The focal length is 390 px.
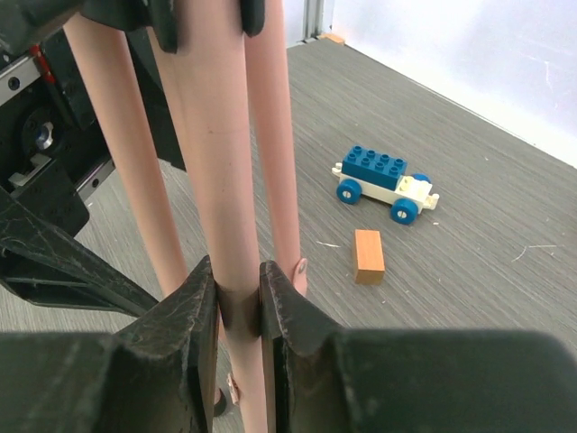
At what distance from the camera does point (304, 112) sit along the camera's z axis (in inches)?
23.70

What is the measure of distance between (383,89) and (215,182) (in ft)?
2.004

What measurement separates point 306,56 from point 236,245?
700mm

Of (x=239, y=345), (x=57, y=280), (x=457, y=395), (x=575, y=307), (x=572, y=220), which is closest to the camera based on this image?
(x=457, y=395)

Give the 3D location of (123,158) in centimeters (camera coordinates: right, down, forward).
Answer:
(-4.8, -1.7, 10.9)

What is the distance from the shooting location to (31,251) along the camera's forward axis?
0.490 ft

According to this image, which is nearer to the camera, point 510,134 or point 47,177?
point 47,177

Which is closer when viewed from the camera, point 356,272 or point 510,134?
point 356,272

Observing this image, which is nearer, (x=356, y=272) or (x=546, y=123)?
(x=356, y=272)

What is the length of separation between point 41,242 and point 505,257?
0.414 meters

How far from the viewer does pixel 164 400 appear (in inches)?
2.02

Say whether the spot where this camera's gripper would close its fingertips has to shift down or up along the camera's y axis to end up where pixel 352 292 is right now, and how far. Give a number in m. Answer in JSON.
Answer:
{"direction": "down", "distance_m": 0.053}

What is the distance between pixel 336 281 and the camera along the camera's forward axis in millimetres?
389

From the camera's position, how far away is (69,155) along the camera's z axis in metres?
0.204

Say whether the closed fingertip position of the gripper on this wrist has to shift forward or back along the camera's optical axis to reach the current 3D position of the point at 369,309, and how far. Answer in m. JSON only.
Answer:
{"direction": "forward", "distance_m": 0.220}

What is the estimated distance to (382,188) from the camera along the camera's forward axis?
17.51 inches

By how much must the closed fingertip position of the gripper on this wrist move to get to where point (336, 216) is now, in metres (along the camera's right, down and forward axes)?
(0.072, -0.019, 0.303)

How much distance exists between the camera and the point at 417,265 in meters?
0.405

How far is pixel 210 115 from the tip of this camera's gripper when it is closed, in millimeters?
77

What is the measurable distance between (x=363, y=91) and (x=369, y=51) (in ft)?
0.509

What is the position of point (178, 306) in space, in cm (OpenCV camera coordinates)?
(-2.8, 2.2, 9.5)

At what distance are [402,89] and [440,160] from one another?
0.180m

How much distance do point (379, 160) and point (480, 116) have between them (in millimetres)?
243

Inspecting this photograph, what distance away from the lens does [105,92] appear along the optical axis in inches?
3.89

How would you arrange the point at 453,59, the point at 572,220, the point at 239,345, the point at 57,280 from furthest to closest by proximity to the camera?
the point at 453,59, the point at 572,220, the point at 57,280, the point at 239,345

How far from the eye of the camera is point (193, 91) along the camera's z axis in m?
0.080

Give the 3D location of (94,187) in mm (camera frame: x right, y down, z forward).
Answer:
(-118, -18, 225)
